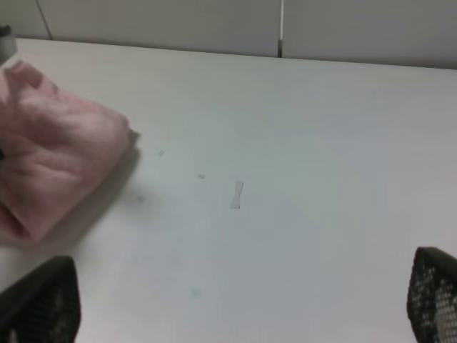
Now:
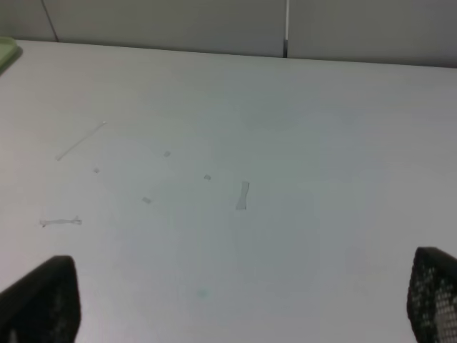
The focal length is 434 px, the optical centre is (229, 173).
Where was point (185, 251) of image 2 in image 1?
[179, 250]
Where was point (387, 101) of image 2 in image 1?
[381, 102]
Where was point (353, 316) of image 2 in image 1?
[346, 315]
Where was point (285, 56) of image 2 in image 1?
[279, 56]
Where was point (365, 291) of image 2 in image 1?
[358, 290]
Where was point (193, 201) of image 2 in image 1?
[187, 201]
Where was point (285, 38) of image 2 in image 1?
[280, 38]
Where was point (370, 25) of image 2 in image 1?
[364, 25]
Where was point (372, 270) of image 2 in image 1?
[365, 269]
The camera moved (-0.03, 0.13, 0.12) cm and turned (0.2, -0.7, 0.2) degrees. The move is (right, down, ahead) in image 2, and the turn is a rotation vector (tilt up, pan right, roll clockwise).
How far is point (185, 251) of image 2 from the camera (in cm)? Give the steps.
Match in image 1: (179, 250)
Lens distortion: small
Without the rotation = (179, 250) rotated by (-0.2, 0.7, -0.2) degrees = (185, 252)
Parallax in y = 252 − 251 = 1 px, too small to triangulate
Depth ≈ 44.5 cm
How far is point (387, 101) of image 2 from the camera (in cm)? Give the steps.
Match in image 1: (381, 102)
Lens distortion: small
Without the rotation = (381, 102) rotated by (-0.2, 0.7, -0.2) degrees = (387, 103)
Parallax in y = 103 − 101 = 2 px, too small to triangulate
Depth ≈ 59.6 cm
